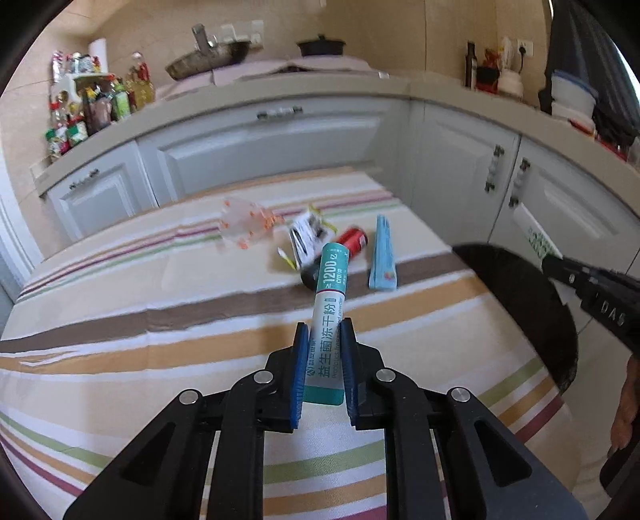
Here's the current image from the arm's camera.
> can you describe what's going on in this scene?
a black gripper is holding a teal and white tube above a table with a striped covering, where a few other small items are lying. behind it is a curved kitchen counter with pale cabinets, with bottles on the left and cookware on top. another dark gripper-like device is partly visible at the right edge, with a hand near it.
> Which is at a greater distance from the camera, the teal-and-white tube at (328, 315) or the spot at (277, 417)?
the teal-and-white tube at (328, 315)
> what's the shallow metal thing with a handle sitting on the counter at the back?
a frying pan
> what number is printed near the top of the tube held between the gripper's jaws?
1200
> Between the spot at (451, 195) and the spot at (347, 183), which is further from where the shot was taken?
the spot at (451, 195)
> Less than 0.063 m between the lens and the striped table at (159, 360)? Return a boolean.
false
